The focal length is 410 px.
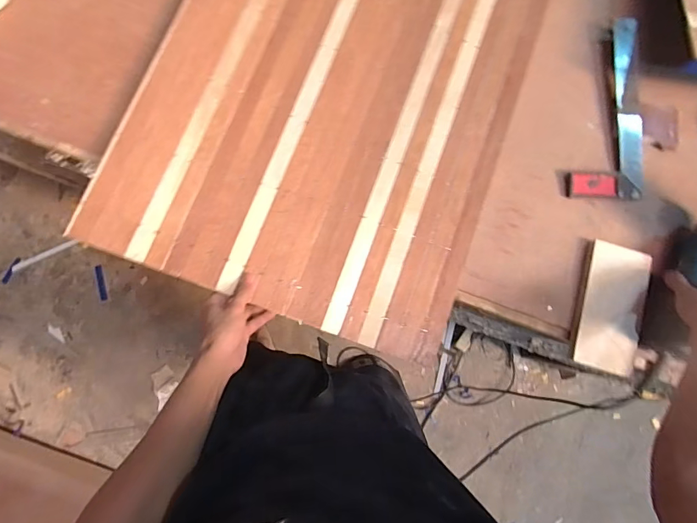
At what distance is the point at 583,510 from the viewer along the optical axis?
134.3 centimetres

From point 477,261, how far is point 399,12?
0.43 meters

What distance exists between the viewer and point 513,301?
0.63 meters

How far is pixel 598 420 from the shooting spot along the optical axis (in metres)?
1.38

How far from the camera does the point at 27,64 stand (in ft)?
2.09

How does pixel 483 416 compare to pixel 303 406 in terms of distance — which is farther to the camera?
pixel 483 416

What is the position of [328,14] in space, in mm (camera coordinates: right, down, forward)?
(-31, -398, 665)

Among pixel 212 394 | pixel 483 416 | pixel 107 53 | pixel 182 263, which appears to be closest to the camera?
pixel 212 394

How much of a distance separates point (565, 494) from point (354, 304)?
4.190ft

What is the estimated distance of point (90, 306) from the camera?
4.650 ft

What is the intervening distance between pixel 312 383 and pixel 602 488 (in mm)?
1335

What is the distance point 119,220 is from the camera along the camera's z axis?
58.4 centimetres

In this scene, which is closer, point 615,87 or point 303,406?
point 303,406

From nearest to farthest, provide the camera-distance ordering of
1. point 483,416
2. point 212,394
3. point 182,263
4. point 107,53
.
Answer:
point 212,394 → point 182,263 → point 107,53 → point 483,416

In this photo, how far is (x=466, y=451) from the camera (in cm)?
136.6

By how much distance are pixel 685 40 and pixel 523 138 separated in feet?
0.92

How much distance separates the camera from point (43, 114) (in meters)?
0.64

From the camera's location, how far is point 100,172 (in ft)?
1.93

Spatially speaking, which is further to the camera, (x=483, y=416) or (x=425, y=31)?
(x=483, y=416)

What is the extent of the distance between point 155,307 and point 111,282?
0.17 m

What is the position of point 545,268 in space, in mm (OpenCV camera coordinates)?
(308, 11, 638)

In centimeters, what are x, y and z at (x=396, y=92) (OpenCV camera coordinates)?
(7.7, -26.9, 65.4)

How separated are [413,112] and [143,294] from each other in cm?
117.6
